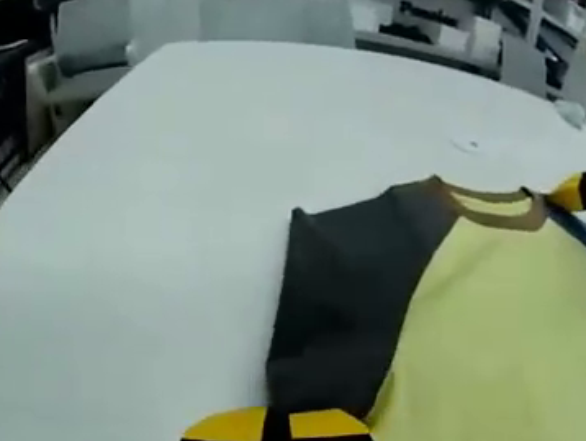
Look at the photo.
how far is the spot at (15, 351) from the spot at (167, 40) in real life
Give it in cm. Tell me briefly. Roughly 248.4 cm in a straight line.
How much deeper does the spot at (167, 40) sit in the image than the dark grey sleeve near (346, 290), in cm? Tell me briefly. The gap is 192.1 cm.
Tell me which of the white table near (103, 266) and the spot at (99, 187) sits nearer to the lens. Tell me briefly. Looks like the white table near (103, 266).
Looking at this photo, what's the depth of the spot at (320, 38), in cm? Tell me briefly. Its depth is about 92.3 cm.
